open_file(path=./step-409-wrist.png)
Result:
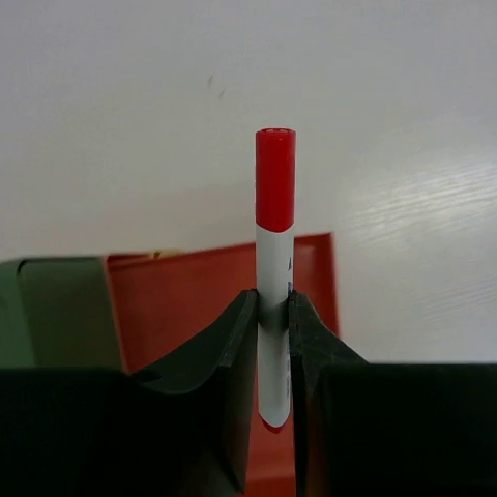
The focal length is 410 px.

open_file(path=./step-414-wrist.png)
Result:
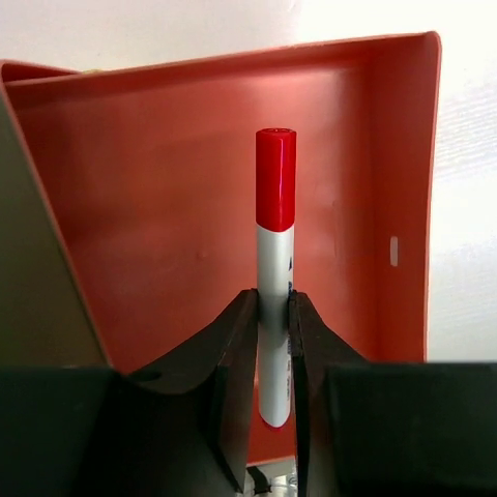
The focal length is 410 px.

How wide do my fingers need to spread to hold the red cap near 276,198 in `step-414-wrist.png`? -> About 0.5 inches.
